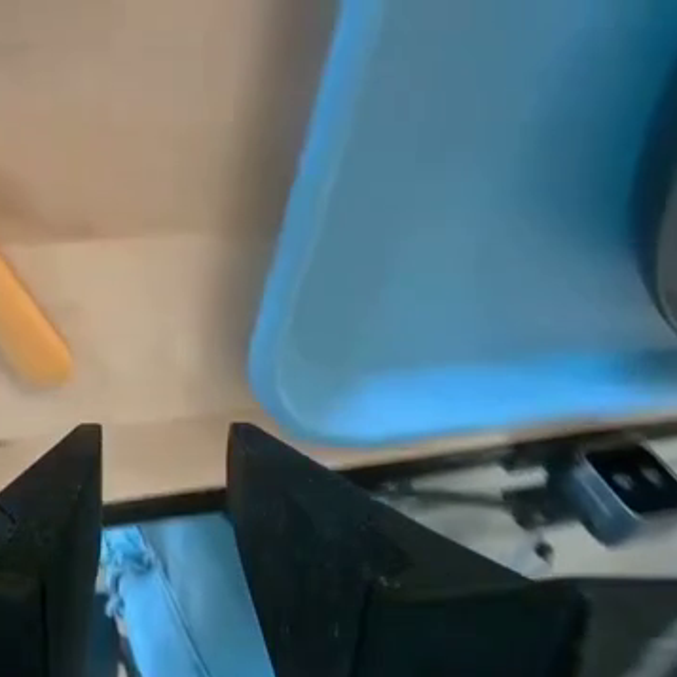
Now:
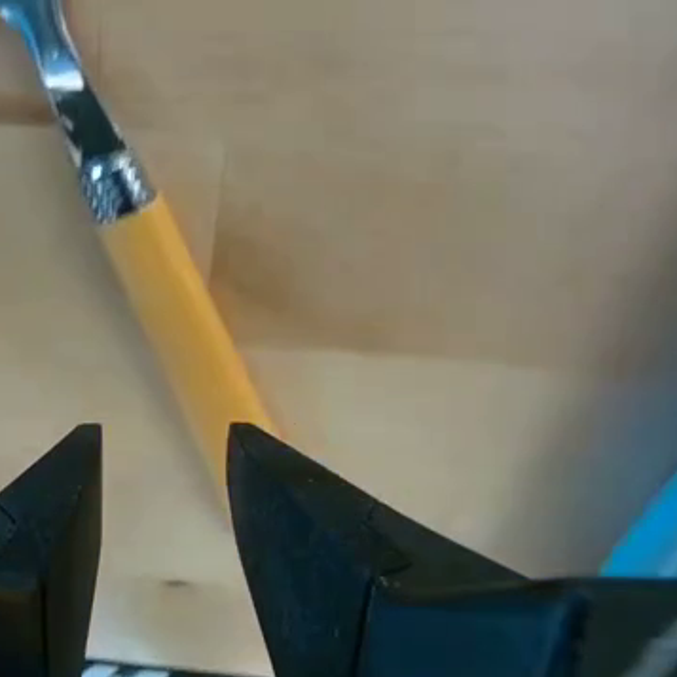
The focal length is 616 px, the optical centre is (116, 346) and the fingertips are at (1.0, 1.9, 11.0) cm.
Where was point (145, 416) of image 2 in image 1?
out of view
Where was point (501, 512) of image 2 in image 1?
[197, 334]
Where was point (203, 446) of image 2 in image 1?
out of view
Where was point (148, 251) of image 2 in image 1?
out of view
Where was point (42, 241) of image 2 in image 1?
out of view
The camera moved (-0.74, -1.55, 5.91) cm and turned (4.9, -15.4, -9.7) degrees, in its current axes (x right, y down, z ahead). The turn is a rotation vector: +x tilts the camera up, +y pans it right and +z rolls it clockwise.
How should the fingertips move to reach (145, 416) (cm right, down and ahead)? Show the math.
In image 1: out of view, so can't triangulate
Estimated depth ≈ 15.0 cm
Right of the camera = (x - centre x) · depth / focal length = (145 - 116) · 15.0 / 616 = 0.7 cm
Down from the camera = (y - centre y) · depth / focal length = (416 - 346) · 15.0 / 616 = 1.7 cm
Offset = (right, down, depth) - fingertips = (0.7, 1.7, 15.0) - (1.0, 1.9, 11.0) = (-0.3, -0.2, 4.0) cm
Between the fingers? no
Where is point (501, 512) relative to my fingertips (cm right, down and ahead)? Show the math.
In image 1: (197, 334)
Lens distortion: small
Without the rotation = (197, 334) rotated by (-4.9, 15.4, 9.7) degrees = (372, 418)
Parallax in x = 372 - 501 = -129 px
Pixels from centre = 372 - 116 = 256 px
Depth = (focal length · move right - pixels from centre · move ahead) / parallax = (616 · (-0.74) - 256 · 5.91) / (-129) = (-455.84 - 1512.96) / (-129) = -1968.8 / (-129) = 15.3 cm
Right of the camera ≈ 9.7 cm
Down from the camera ≈ 4.2 cm
Offset = (right, down, depth) - fingertips = (9.7, 4.2, 15.3) - (1.0, 1.9, 11.0) = (8.7, 2.3, 4.3) cm
Between the fingers? no
